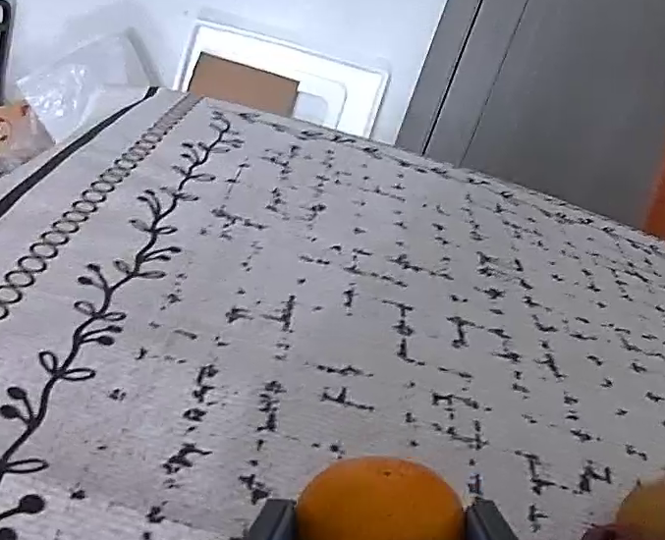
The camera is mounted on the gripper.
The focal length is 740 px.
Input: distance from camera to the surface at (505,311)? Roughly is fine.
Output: 32 cm
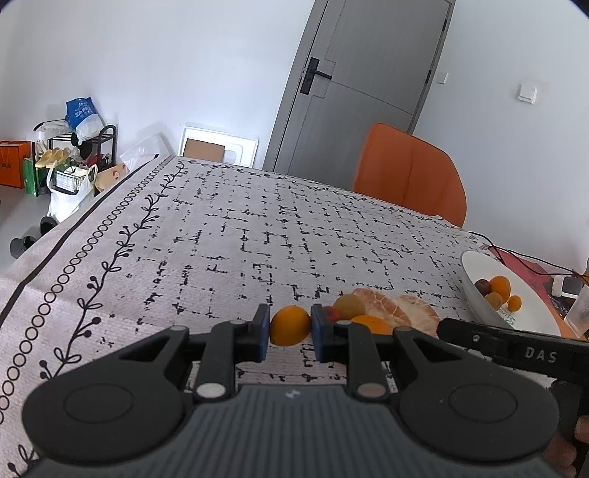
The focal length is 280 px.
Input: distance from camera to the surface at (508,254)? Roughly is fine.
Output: 59 cm
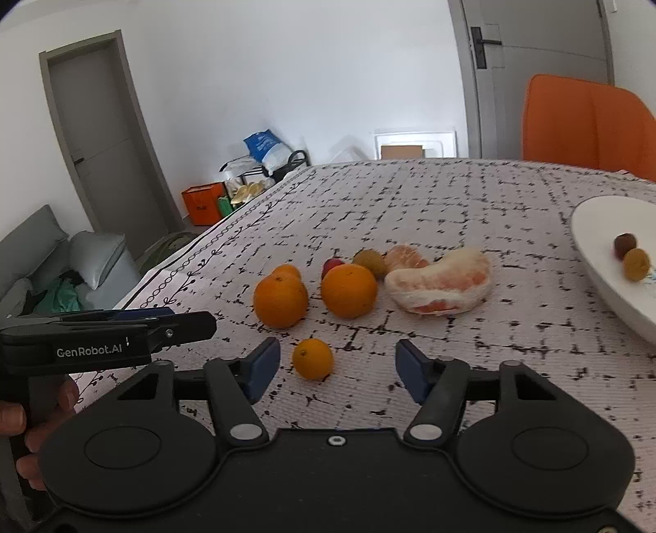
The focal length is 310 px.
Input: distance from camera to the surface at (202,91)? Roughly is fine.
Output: 184 cm
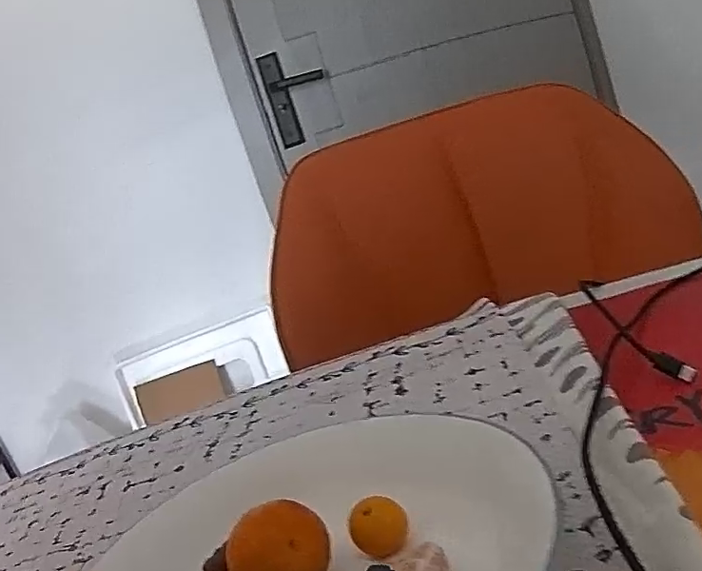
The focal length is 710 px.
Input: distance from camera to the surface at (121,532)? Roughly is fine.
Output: 39 cm
